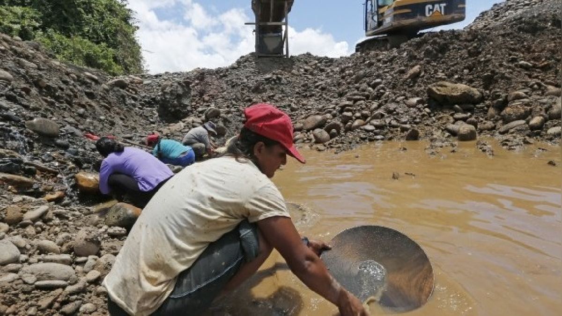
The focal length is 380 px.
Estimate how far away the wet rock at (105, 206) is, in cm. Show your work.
Opposite edges: (92, 211), (117, 200)
Actual span ~ 30.1 cm
Span in pixels = sqrt((117 - 92)**2 + (211 - 200)**2) = 27 px
Distance = focal length * actual span / span in pixels = 380 * 30.1 / 27 = 423.6 cm
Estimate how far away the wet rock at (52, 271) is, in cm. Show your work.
Opposite edges: (22, 271), (75, 272)
Actual span ~ 31.0 cm
Span in pixels = sqrt((75 - 22)**2 + (272 - 271)**2) = 53 px
Distance = focal length * actual span / span in pixels = 380 * 31.0 / 53 = 222.3 cm
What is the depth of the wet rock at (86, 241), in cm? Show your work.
Opposite edges: (86, 227), (86, 256)
Actual span ~ 20.4 cm
Span in pixels = 256 - 227 = 29 px
Distance = focal length * actual span / span in pixels = 380 * 20.4 / 29 = 267.3 cm
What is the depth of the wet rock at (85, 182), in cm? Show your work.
Opposite edges: (75, 182), (99, 182)
Actual span ~ 27.9 cm
Span in pixels = 99 - 75 = 24 px
Distance = focal length * actual span / span in pixels = 380 * 27.9 / 24 = 441.8 cm
